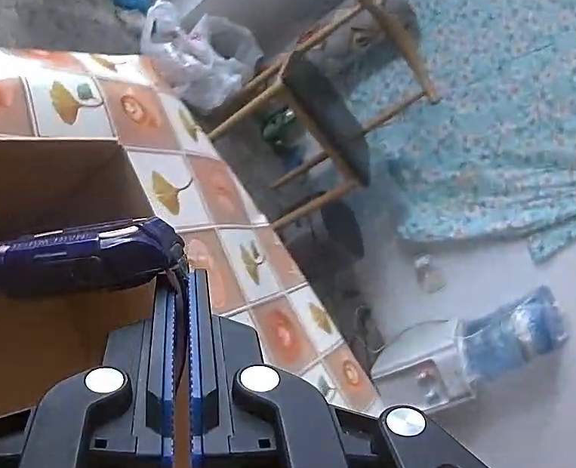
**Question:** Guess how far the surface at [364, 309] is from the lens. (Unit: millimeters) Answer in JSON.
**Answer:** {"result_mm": 1767}

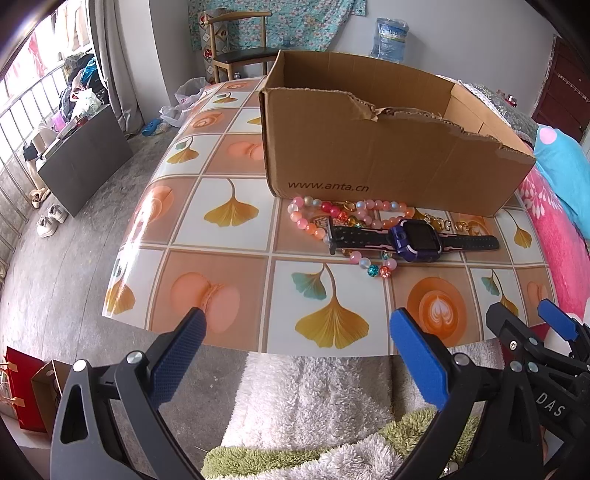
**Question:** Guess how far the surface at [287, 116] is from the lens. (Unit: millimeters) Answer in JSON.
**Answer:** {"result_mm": 154}

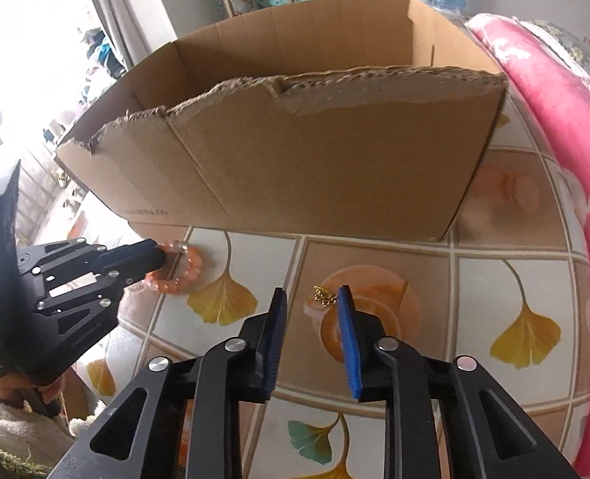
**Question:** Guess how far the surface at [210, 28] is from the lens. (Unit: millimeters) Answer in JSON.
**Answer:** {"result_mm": 221}

